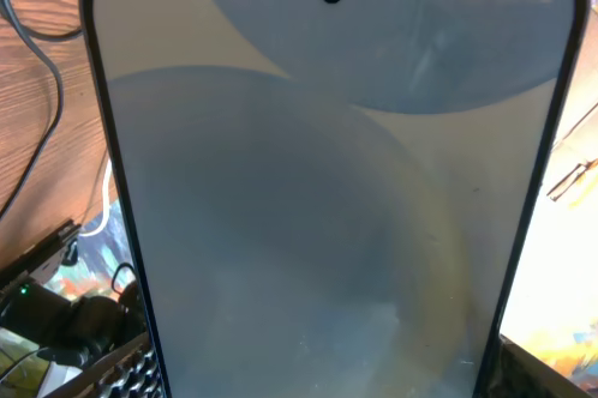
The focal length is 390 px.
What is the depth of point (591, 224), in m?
0.941
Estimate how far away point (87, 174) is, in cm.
56.8
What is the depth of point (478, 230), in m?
0.071
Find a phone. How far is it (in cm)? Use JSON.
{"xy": [332, 240], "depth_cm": 7.3}
